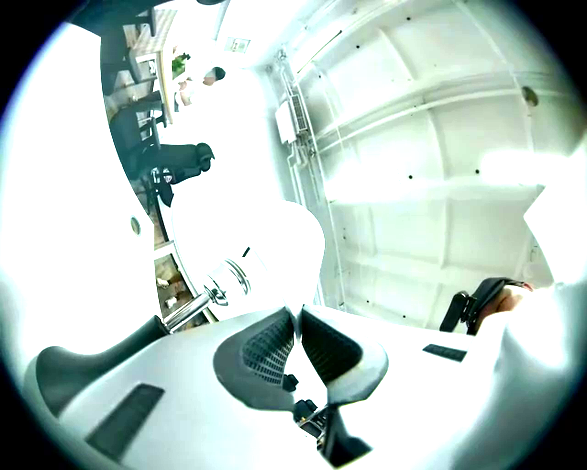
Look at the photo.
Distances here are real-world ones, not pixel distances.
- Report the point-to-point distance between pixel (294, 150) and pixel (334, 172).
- 1.03 meters
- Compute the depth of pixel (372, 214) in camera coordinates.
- 2.73 meters
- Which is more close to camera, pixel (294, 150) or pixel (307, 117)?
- pixel (307, 117)
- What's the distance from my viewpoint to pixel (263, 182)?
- 3.03 meters
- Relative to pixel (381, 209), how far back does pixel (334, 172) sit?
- 0.46 meters
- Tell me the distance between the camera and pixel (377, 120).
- 1.78 meters
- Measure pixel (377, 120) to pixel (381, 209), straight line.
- 1.68 meters
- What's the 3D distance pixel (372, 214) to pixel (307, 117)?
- 2.41 meters
